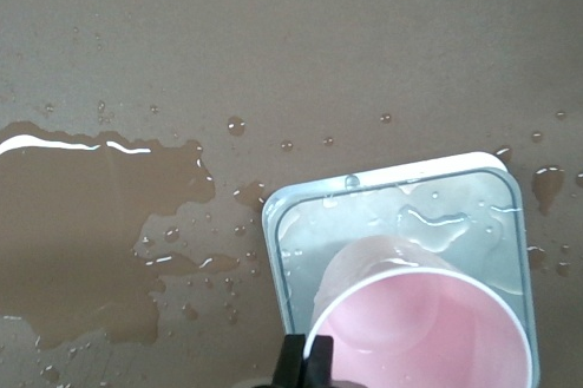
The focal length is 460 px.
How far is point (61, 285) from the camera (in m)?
0.282
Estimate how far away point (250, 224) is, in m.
0.283
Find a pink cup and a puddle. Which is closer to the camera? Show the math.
Pink cup: pixel (420, 331), depth ≈ 23.0 cm
Puddle: pixel (61, 202), depth ≈ 27.5 cm
Depths: 23.0 < 27.5
Closer to the camera: pink cup
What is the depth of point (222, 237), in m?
0.283
